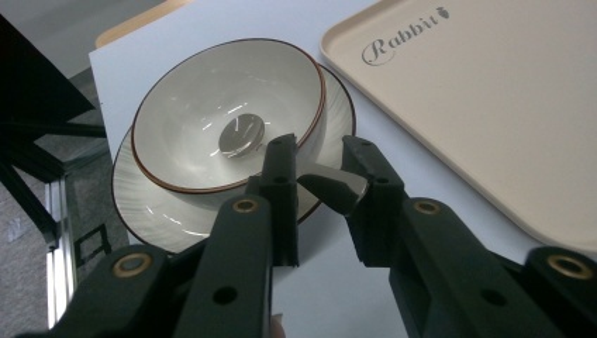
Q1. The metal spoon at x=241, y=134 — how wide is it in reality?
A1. Approx. 36 millimetres

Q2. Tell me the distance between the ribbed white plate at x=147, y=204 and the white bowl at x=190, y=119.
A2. Approx. 67 millimetres

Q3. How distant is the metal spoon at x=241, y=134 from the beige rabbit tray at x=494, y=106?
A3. Approx. 185 millimetres

